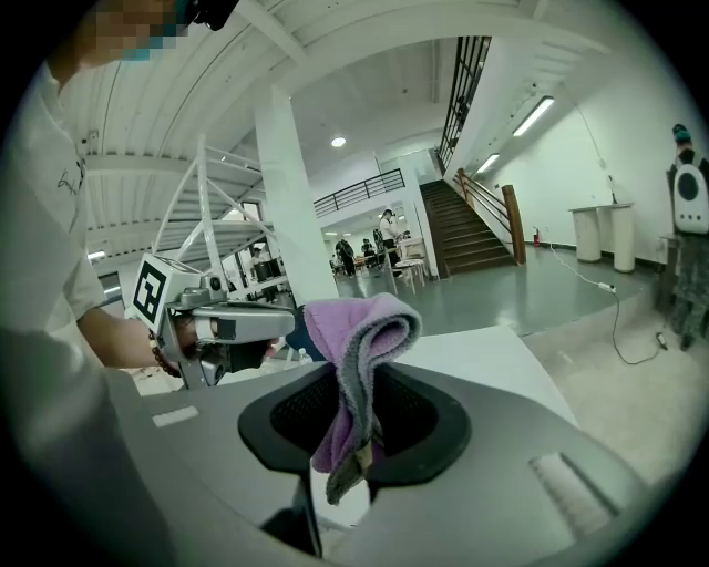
Operator: Estimate depth: the spot at (213, 246). Report lengths in m.
Robot: 0.69 meters.
Operator: Estimate how far from the lens the spot at (226, 313) is. Report lengths in m.
Robot: 0.12 meters.
Operator: Work out how far the spot at (481, 199) is from the camera's viewpoint. Report lengths in m.
Robot: 3.20 meters.
Operator: Is the spot at (273, 203) nearer the camera than the spot at (438, 267) is? Return a boolean.
Robot: True
